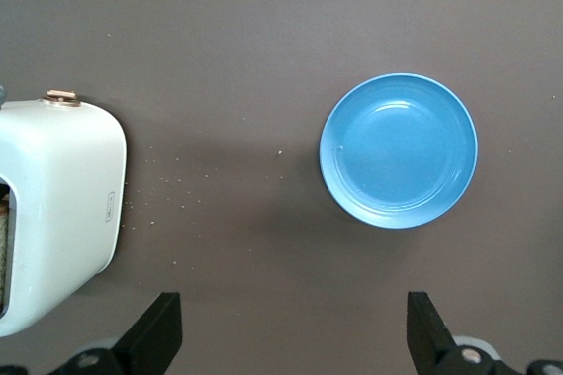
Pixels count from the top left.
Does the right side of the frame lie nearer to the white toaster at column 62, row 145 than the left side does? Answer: No.
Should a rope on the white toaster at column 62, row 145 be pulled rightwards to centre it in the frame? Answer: Yes.
